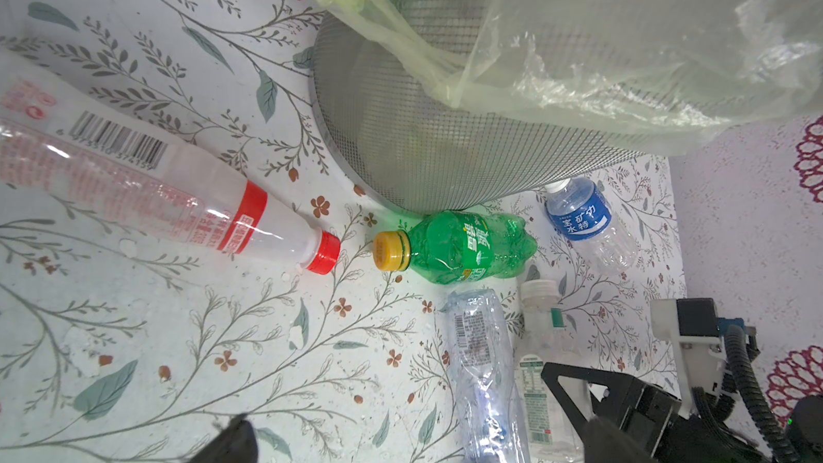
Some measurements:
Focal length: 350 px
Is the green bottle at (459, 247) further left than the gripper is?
no
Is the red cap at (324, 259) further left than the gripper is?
yes
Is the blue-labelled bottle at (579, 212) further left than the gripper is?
no
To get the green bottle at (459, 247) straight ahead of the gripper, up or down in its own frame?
It's down in the gripper's frame.
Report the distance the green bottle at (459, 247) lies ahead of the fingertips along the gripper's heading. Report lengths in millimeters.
Around 192 millimeters to go.
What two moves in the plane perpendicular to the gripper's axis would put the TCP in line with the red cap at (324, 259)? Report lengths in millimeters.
It's 76 millimeters left and 38 millimeters down.
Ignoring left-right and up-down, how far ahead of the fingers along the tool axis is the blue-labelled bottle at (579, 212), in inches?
12.7 inches.
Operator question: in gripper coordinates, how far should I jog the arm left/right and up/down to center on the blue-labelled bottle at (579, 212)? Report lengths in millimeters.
You'd move 180 millimeters right and 71 millimeters down.
